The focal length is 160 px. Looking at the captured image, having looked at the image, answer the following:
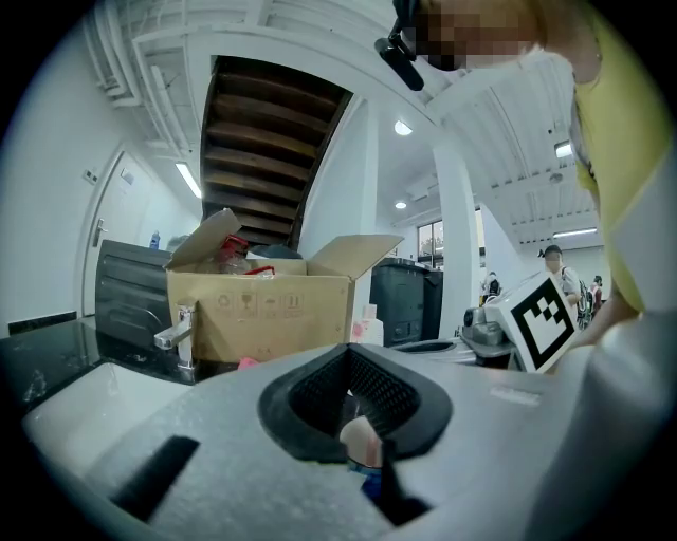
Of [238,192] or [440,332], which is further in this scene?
[238,192]

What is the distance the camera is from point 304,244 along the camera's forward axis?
2.055 meters

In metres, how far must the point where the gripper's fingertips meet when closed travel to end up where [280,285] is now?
0.328

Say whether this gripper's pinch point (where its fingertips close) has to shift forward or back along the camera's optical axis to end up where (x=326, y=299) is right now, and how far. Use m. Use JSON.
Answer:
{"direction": "forward", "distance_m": 0.338}

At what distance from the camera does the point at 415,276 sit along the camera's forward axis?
111.2cm

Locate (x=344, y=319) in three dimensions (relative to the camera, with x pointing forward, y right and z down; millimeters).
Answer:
(479, 9, 159)

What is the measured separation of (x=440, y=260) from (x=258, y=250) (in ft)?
19.698

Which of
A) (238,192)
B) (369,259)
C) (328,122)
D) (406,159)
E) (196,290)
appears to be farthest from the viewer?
(406,159)

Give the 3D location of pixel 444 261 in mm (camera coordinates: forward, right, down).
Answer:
(1188, 854, -57)

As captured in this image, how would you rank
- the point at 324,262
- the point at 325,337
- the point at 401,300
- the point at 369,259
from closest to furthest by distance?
1. the point at 325,337
2. the point at 369,259
3. the point at 324,262
4. the point at 401,300

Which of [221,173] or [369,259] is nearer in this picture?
[369,259]

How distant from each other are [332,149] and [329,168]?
1.071 ft

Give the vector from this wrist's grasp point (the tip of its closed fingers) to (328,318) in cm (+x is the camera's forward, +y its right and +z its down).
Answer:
(34.6, -4.6, 9.5)

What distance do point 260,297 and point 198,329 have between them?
0.648 feet

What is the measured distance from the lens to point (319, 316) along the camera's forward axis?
44.5cm

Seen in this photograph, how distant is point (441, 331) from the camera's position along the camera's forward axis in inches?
43.94

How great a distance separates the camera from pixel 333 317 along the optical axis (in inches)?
18.24

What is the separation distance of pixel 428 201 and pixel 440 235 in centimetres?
135.2

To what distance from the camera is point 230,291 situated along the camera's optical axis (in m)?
0.348

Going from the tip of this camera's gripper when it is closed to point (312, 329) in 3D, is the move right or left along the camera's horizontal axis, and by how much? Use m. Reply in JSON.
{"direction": "left", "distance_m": 0.091}

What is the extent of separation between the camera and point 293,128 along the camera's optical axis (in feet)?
3.993

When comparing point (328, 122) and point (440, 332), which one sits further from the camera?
point (328, 122)

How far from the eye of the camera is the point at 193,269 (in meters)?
0.508

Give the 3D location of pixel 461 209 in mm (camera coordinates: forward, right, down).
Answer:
(1070, 970, -475)

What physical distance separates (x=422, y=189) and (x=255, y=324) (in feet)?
19.628

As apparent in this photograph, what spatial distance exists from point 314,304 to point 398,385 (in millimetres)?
391

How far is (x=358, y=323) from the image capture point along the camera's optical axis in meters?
0.334
